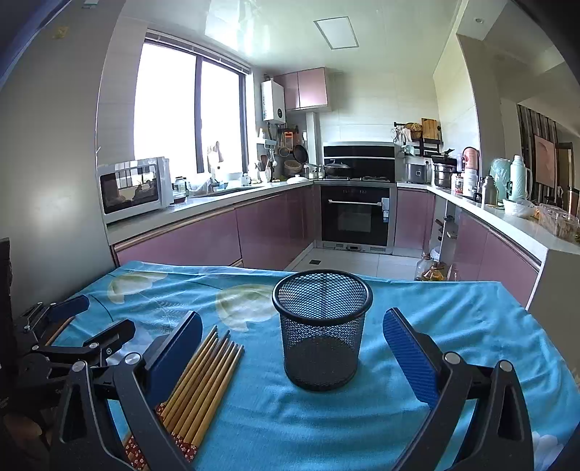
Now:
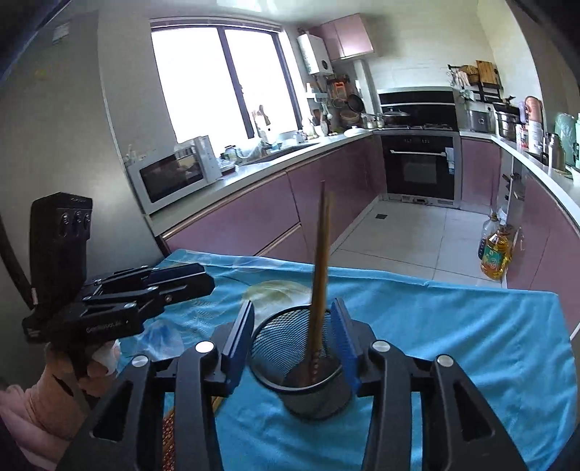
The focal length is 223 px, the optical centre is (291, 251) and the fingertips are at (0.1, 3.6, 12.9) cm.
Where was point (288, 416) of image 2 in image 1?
[302, 391]
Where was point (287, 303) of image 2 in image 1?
[265, 301]
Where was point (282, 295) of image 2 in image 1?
[258, 295]
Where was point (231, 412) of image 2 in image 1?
[237, 404]
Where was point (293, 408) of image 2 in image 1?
[310, 382]
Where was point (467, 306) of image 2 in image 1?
[427, 293]
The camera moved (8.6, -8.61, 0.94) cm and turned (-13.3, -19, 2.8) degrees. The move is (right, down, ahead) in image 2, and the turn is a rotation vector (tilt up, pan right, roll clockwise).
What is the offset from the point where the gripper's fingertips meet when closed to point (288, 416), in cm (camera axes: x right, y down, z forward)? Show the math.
Same point in image 1: (302, 391)
Lens distortion: significant, but it mostly cancels in the depth
Without the rotation = (302, 391) rotated by (13.3, 19, -2.8) degrees = (380, 332)
Shift in x = 380 − 288 = 92 px
Pixels from centre = 380 − 291 = 89 px
Depth = (focal length × move right − pixels from centre × move ahead) ÷ shift = (223 × 8.6 − 89 × 0.94) ÷ 92 = (1917.8 − 83.66) ÷ 92 = 1834.14 ÷ 92 = 19.9 cm
Right of the camera ≈ -0.3 cm
Down from the camera ≈ 18.5 cm
Offset = (right, down, depth) − fingertips = (-0.3, 18.5, 19.9) − (0.1, 3.6, 12.9) = (-0.4, 14.9, 7.0) cm
Between the fingers? no
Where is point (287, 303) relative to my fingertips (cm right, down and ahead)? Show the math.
Same point in image 1: (265, 301)
Lens distortion: small
Without the rotation = (265, 301) rotated by (13.3, 19, -2.8) degrees = (341, 248)
Shift in y = 248 − 303 = -55 px
Pixels from centre = 248 − 251 = -3 px
Depth = (focal length × move down − pixels from centre × move ahead) ÷ shift = (223 × (-8.61) − (-3) × 0.94) ÷ (-55) = (-1920.03 − (-2.82)) ÷ (-55) = -1917.21 ÷ (-55) = 34.9 cm
Right of the camera ≈ -0.6 cm
Down from the camera ≈ 8.3 cm
Offset = (right, down, depth) − fingertips = (-0.6, 8.3, 34.9) − (0.1, 3.6, 12.9) = (-0.7, 4.7, 22.0) cm
Between the fingers? no
